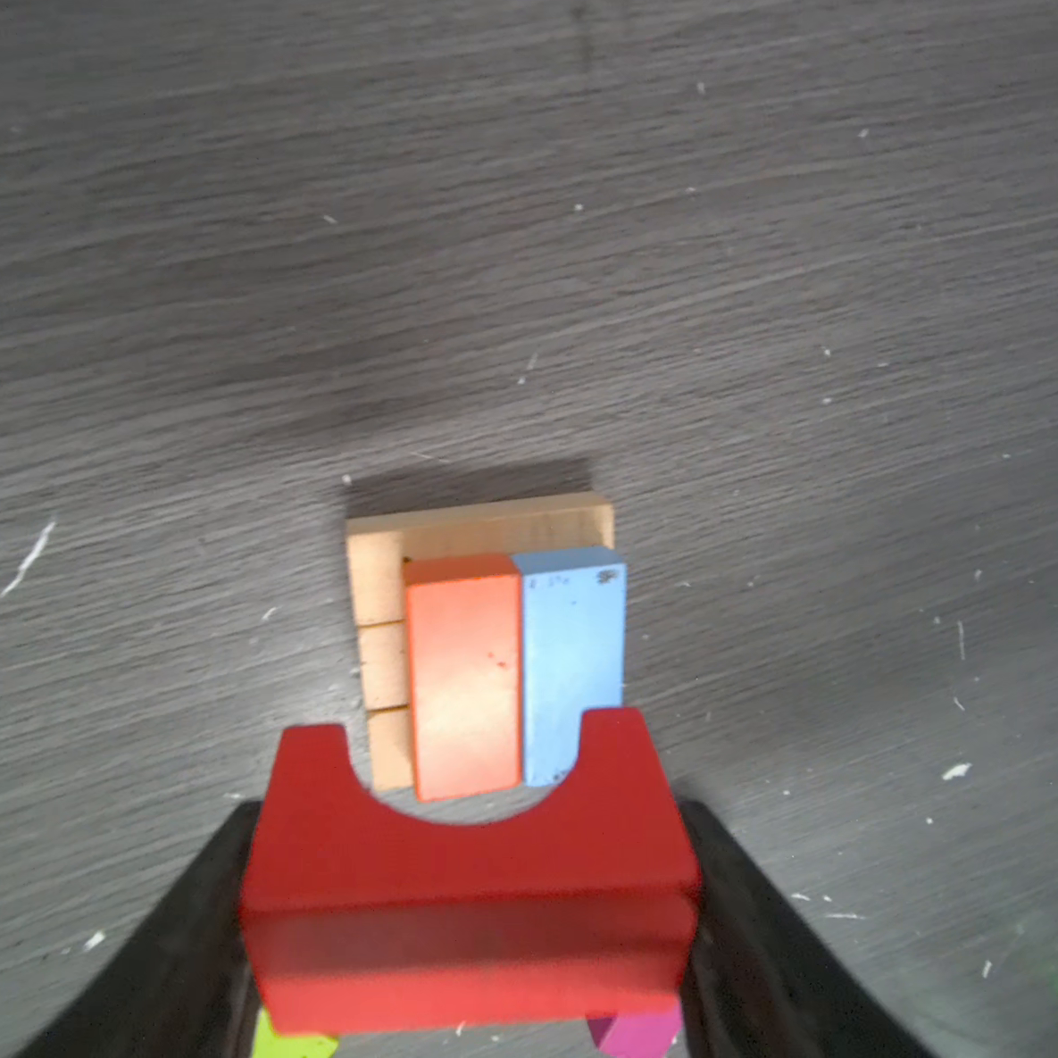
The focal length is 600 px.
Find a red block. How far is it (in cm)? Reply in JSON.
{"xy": [579, 873], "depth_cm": 6.7}
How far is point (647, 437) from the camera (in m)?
0.185
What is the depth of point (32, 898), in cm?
17.7
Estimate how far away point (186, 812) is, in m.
0.181
